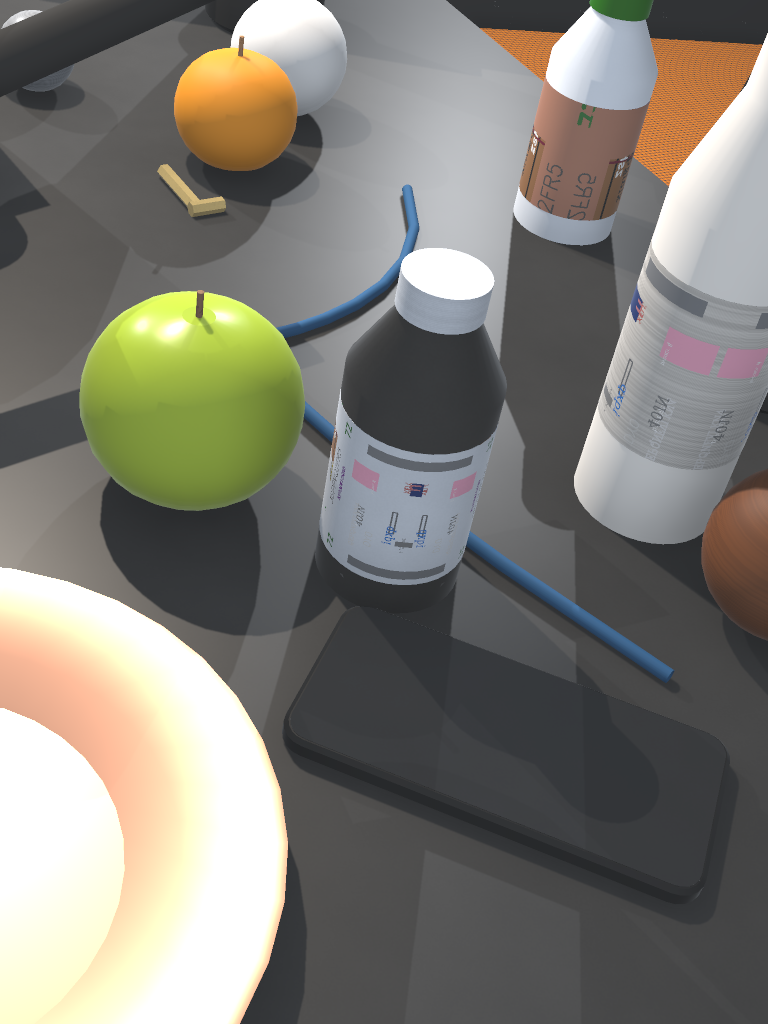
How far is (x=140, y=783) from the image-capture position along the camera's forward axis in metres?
0.396

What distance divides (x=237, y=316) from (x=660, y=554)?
0.635 feet

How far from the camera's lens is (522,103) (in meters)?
0.822

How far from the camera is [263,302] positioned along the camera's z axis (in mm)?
613

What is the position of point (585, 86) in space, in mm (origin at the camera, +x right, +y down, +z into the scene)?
(99, -210, 641)

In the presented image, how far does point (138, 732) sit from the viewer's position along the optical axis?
40.7cm

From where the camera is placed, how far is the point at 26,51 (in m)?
0.493

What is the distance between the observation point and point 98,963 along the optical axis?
1.164 ft

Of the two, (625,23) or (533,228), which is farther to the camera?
(533,228)

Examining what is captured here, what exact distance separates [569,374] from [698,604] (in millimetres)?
148

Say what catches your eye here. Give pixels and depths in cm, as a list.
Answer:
- hex key (189, 196): 66.1 cm
- bottle (412, 438): 42.1 cm

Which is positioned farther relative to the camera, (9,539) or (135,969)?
(9,539)

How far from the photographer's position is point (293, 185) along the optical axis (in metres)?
0.700

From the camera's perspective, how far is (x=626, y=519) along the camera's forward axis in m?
0.522

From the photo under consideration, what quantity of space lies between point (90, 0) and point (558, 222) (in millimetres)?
279

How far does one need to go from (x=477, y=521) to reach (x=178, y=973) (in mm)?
229

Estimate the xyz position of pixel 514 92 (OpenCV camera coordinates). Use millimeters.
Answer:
(84, -269, 832)
